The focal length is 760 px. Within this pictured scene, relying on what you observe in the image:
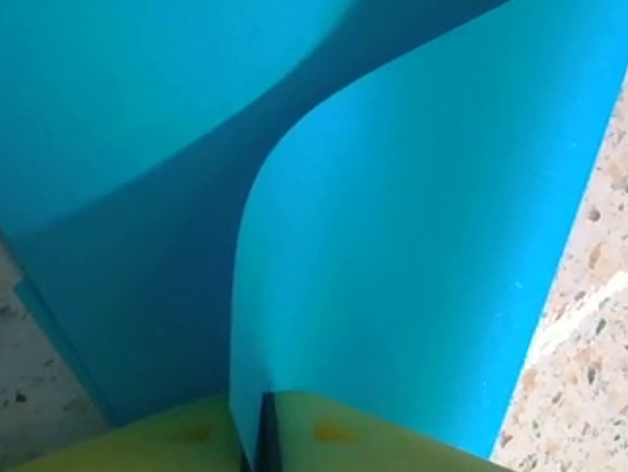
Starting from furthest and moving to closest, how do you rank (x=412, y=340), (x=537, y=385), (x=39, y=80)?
(x=537, y=385)
(x=412, y=340)
(x=39, y=80)

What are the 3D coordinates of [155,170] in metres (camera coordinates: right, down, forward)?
(-0.017, -0.007, 0.081)

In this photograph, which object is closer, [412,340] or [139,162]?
[139,162]

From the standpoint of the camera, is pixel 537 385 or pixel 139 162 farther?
pixel 537 385

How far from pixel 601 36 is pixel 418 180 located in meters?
0.037

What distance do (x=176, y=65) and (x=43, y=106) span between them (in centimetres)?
1.5

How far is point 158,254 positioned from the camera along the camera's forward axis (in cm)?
8.4

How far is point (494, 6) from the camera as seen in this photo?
0.324 ft

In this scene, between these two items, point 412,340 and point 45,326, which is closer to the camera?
point 45,326

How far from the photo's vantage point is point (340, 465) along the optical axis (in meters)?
0.073

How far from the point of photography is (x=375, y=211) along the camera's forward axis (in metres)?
0.095

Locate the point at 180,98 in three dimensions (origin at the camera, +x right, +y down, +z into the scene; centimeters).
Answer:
(-1.5, -1.5, 8.1)

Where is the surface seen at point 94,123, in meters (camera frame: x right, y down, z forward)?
(-0.023, -0.012, 0.077)

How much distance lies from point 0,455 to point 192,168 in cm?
3.7

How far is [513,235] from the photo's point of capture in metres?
0.109

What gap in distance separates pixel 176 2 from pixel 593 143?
68mm

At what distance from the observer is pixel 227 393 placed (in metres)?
0.087

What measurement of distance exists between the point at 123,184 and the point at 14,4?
2.2cm

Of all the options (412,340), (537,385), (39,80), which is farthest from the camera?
(537,385)

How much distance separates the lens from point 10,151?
0.073 metres

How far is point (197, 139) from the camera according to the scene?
8.3 centimetres

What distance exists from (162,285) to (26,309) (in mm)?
15

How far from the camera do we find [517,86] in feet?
0.337
